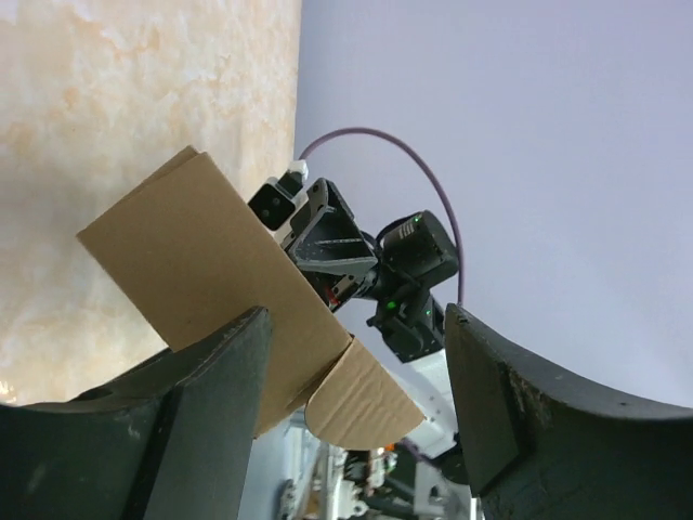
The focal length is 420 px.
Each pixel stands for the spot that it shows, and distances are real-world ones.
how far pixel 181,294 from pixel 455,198 distance from pixel 181,294 to pixel 455,198 is roughly 688 mm
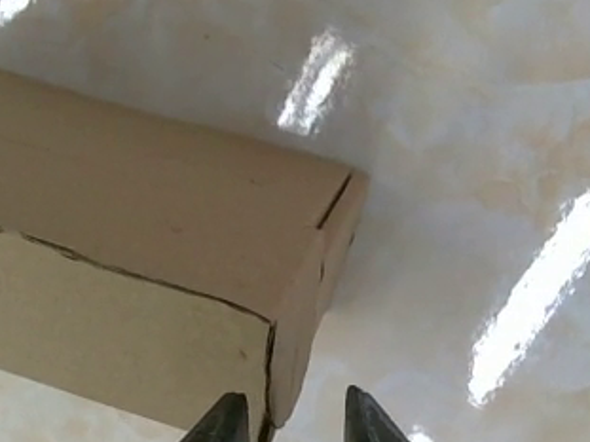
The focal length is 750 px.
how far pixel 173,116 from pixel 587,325 distance from pixel 173,116 to pixel 587,325 is roughly 154 mm
